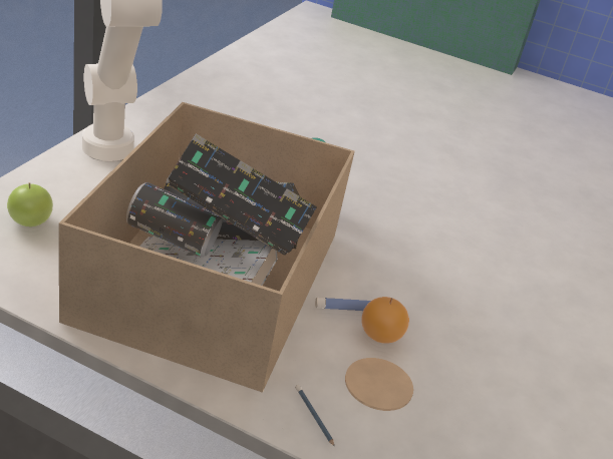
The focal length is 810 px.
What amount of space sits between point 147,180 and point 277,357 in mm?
368

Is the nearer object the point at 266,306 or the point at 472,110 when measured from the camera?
the point at 266,306

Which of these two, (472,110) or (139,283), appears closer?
(139,283)

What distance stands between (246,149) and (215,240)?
0.805 feet

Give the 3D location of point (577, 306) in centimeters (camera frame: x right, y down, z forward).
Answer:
(44.6, 12.6, 135.0)

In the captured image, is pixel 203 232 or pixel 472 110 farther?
pixel 472 110

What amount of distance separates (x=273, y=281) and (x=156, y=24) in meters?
0.441

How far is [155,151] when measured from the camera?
1.266 m

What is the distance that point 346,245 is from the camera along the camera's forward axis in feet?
4.524

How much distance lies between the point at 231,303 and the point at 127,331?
171 mm

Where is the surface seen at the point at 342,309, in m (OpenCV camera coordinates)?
(0.055, 0.121, 1.230)

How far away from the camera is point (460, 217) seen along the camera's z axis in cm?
151.3

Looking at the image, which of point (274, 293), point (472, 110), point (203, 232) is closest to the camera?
point (274, 293)

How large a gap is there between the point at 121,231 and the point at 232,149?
0.803 ft

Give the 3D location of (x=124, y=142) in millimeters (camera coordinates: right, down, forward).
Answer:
(-331, -158, 1461)

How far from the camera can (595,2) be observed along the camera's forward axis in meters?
2.038

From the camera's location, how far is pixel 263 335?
3.330 ft

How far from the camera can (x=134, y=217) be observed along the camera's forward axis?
1109 mm

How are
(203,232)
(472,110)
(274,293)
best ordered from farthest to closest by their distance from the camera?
(472,110) > (203,232) > (274,293)

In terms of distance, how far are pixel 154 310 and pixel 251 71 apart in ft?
3.189

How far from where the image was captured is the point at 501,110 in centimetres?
194.3

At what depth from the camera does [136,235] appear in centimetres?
129.5

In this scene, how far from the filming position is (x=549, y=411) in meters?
1.135
